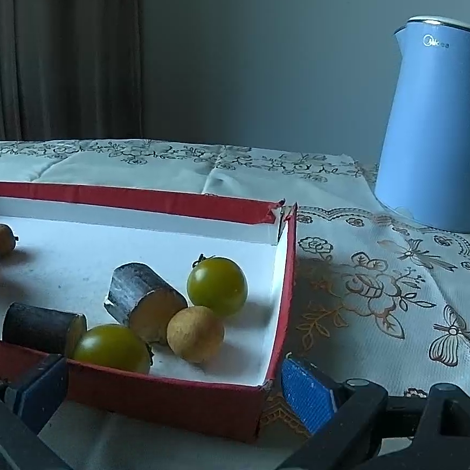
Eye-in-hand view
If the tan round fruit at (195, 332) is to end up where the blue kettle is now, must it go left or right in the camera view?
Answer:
Right.
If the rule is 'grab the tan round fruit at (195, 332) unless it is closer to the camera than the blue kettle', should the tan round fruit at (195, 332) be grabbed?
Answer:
No.
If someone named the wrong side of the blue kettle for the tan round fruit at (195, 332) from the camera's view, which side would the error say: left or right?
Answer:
Right.
